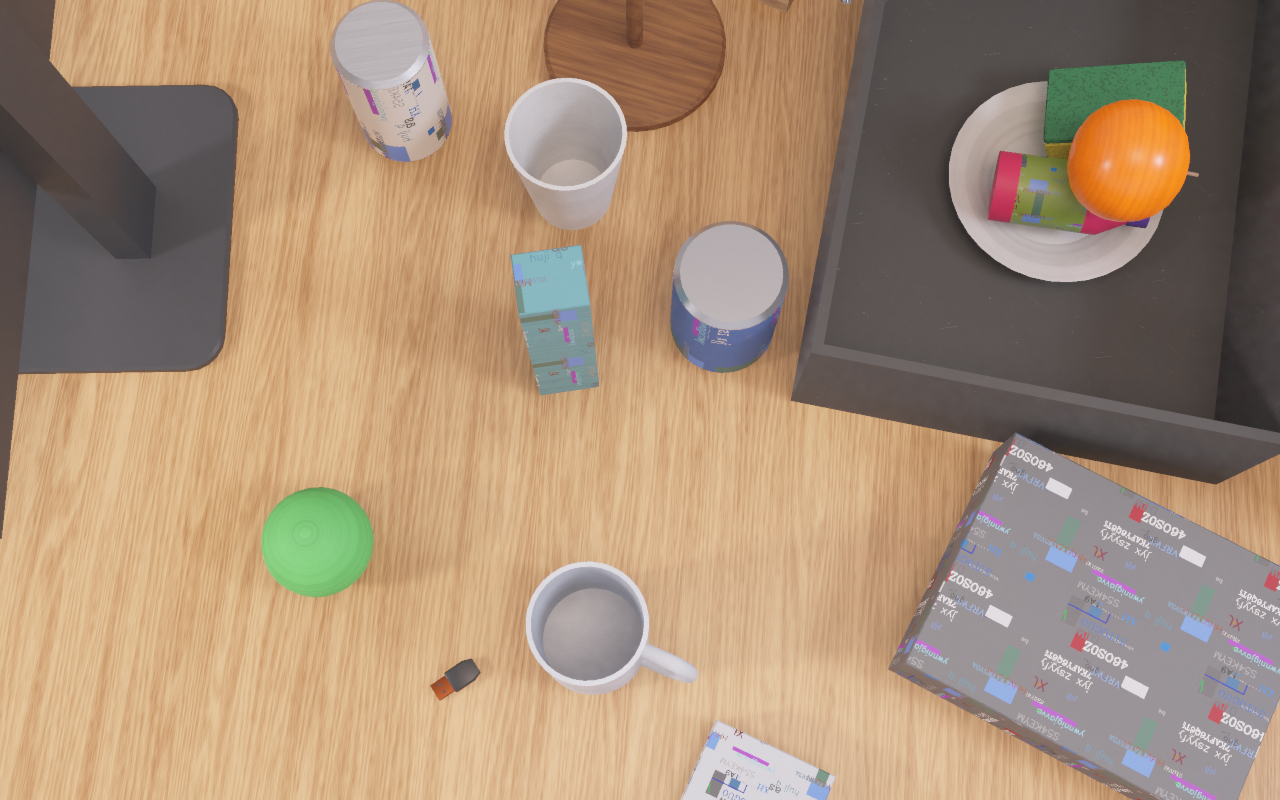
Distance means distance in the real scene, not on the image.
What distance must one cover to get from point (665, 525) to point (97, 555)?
15.36 inches

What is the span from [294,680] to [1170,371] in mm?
644

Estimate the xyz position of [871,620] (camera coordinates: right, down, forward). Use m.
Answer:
(0.157, 0.149, 0.945)

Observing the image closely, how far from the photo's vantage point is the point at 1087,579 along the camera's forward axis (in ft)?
2.919

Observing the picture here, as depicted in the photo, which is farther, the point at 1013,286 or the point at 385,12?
the point at 1013,286

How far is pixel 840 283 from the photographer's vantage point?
100.2cm

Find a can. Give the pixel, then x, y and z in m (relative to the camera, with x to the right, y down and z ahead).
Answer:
[727,295], at (0.056, -0.067, 0.887)

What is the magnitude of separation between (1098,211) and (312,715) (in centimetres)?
61.6

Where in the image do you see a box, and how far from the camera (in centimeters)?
[556,318], 82.3 centimeters

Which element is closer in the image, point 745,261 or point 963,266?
point 745,261

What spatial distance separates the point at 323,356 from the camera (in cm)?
99.2

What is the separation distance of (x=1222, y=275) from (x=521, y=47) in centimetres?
54.1

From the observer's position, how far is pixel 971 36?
105.2cm

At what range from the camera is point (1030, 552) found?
89.4 cm

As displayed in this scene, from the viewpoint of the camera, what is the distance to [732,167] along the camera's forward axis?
3.374ft

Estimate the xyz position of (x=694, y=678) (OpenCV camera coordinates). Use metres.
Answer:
(0.034, 0.172, 0.863)

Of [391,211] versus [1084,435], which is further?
[391,211]

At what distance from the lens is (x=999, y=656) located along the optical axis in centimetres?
87.7

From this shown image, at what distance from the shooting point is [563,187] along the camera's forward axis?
915mm
